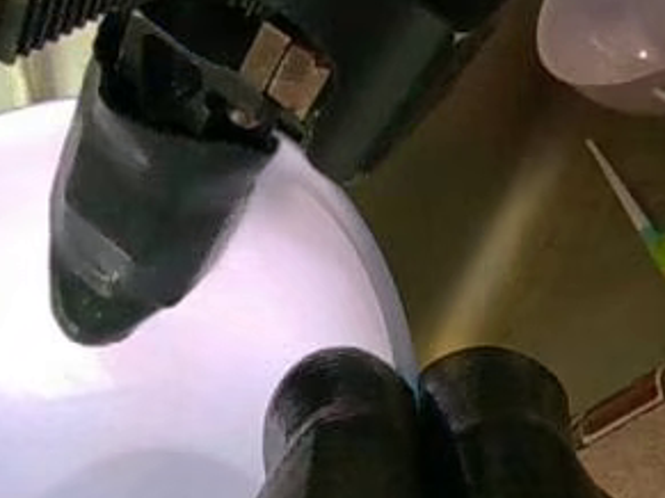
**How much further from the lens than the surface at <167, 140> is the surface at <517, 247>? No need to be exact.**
14 inches.

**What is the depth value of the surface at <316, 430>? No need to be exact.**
3 inches.

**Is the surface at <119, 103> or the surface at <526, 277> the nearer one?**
The surface at <119, 103>.

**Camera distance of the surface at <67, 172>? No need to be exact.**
5 inches.

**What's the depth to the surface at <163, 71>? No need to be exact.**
5 inches.

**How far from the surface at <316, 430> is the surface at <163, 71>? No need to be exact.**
2 inches.

